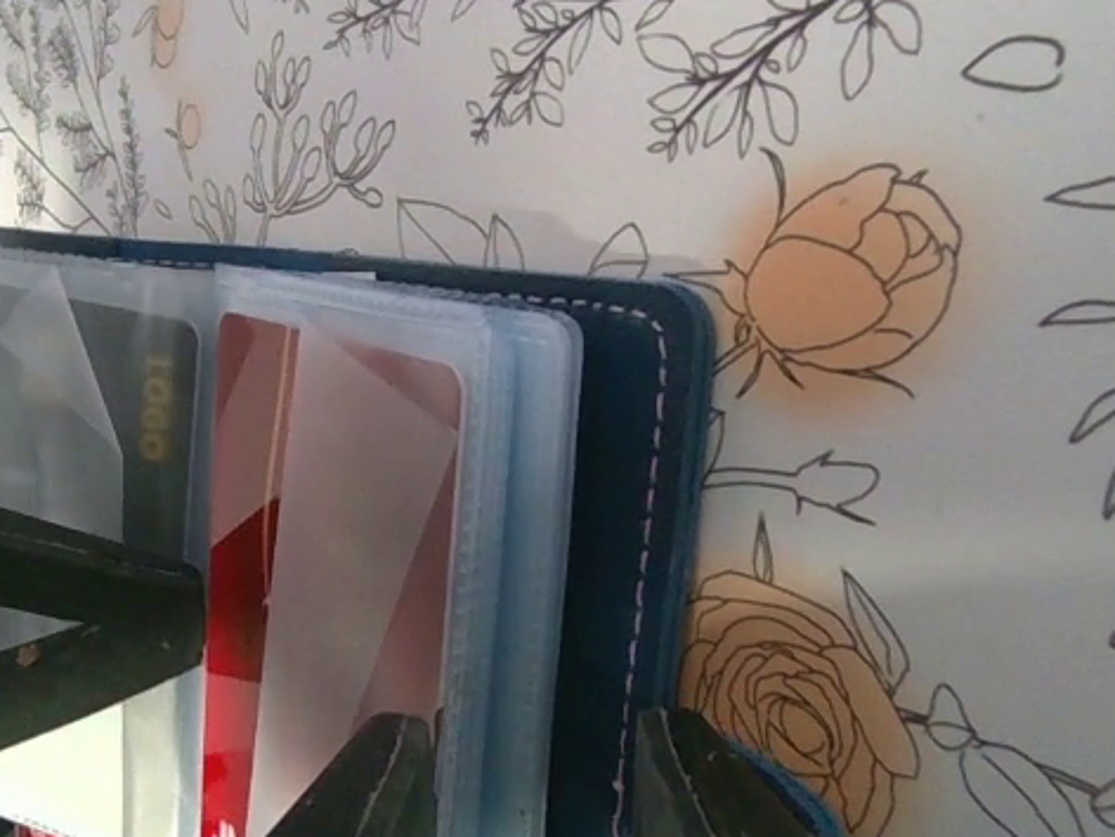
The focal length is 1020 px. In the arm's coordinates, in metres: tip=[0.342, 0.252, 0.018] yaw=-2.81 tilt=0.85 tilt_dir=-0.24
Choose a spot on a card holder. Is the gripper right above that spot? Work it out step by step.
Card holder: at (646, 322)
Spot straight below the gripper: (579, 753)
Error right in the picture ≈ 0.008 m
Error up in the picture ≈ 0.042 m
Picture right, in the arm's axes = (cos(yaw), sin(yaw)) = (cos(-2.81), sin(-2.81)) = (-0.946, -0.326)
Picture up, in the arm's axes = (-sin(yaw), cos(yaw)) = (0.326, -0.946)
Move = error right × picture right + error up × picture up = 0.008 × (-0.946, -0.326) + 0.042 × (0.326, -0.946) = (0.006, -0.042) m
Goal = tip + move = (0.342, 0.252) + (0.006, -0.042) = (0.348, 0.210) m
Length of the move = √(0.006² + (-0.042)²) = 0.042 m
Lined up (within 0.02 m)? 0.042 ≥ 0.02, so no
